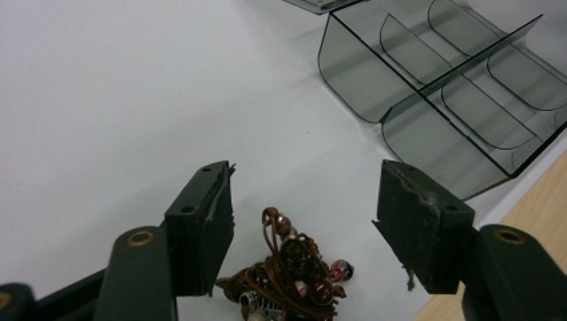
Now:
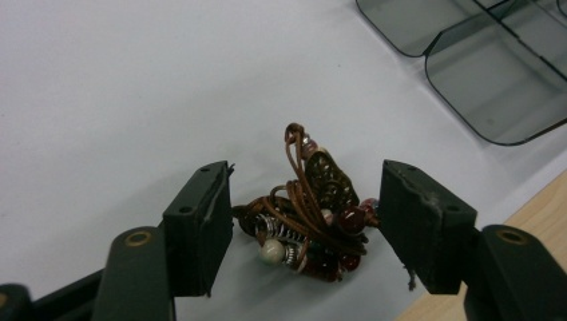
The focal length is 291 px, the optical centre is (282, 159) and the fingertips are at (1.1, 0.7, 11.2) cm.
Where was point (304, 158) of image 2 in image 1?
[279, 234]
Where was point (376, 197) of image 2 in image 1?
[344, 258]
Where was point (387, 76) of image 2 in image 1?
[350, 141]
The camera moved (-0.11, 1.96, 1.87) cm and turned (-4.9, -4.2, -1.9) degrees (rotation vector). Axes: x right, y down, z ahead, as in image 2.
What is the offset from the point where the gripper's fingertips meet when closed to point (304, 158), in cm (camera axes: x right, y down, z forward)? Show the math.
Match in image 1: (279, 234)
Lens distortion: small
With the camera's turn undone = (279, 234) rotated by (4.9, 4.2, 1.9) degrees = (298, 208)
Disparity in y = 208 − 158 = 50 px
Pixels from centre = 208 − 159 = 49 px
Depth = (focal length × move down − pixels from centre × move ahead) / disparity = (291 × 1.96 − 49 × 1.87) / 50 = (570.36 − 91.63) / 50 = 478.73 / 50 = 9.6 cm
Right of the camera = (x − centre x) × depth / focal length = (304 − 282) × 9.6 / 291 = 0.7 cm
Down from the camera = (y − centre y) × depth / focal length = (158 − 159) × 9.6 / 291 = 0.0 cm
From the fingertips = (right, down, depth) − fingertips = (0.7, 0.0, 9.6) − (1.1, 0.7, 11.2) = (-0.4, -0.7, -1.6) cm
Between the fingers? maybe
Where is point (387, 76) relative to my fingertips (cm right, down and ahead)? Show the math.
Match in image 1: (350, 141)
Lens distortion: small
With the camera's turn undone = (350, 141) rotated by (4.9, 4.2, 1.9) degrees = (375, 118)
Disparity in y = 118 − 76 = 42 px
Pixels from centre = 118 − 159 = -41 px
Depth = (focal length × move down − pixels from centre × move ahead) / disparity = (291 × 1.96 − (-41) × 1.87) / 42 = (570.36 − (-76.67)) / 42 = 647.03 / 42 = 15.4 cm
Right of the camera = (x − centre x) × depth / focal length = (387 − 282) × 15.4 / 291 = 5.6 cm
Down from the camera = (y − centre y) × depth / focal length = (76 − 159) × 15.4 / 291 = -4.4 cm
From the fingertips = (right, down, depth) − fingertips = (5.6, -4.4, 15.4) − (1.1, 0.7, 11.2) = (4.5, -5.1, 4.2) cm
Between the fingers? no
